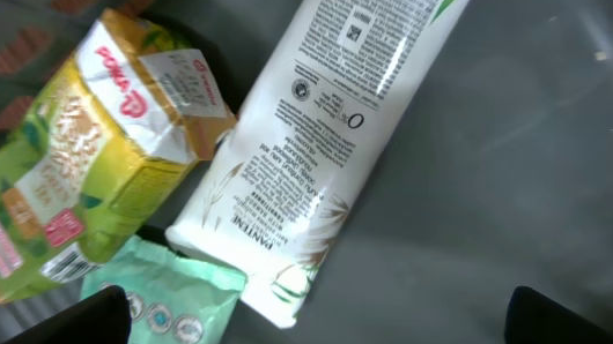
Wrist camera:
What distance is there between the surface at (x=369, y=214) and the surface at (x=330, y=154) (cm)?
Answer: Roughly 4.8 centimeters.
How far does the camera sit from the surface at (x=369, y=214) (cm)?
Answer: Roughly 17.5 centimeters.
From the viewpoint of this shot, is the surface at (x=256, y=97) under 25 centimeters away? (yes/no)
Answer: Yes.
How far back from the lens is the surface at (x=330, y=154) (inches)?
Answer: Roughly 5.5 inches.
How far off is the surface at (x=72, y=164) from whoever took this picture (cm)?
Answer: Roughly 15.5 centimeters.
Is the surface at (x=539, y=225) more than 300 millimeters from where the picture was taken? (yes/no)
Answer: No.
